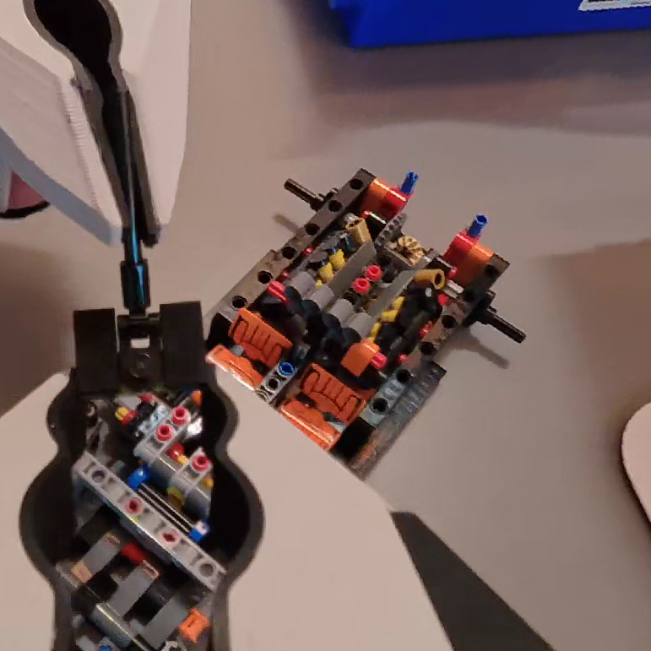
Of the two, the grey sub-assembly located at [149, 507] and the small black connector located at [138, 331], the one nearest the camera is the small black connector.
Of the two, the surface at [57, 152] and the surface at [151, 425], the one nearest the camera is the surface at [57, 152].
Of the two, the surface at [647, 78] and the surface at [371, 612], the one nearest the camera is the surface at [371, 612].
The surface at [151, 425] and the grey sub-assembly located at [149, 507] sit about 1.2 inches from each other.
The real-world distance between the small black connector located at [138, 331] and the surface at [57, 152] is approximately 1.3 inches.
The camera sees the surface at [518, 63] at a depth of 16.6 inches.
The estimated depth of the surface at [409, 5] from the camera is 15.2 inches.
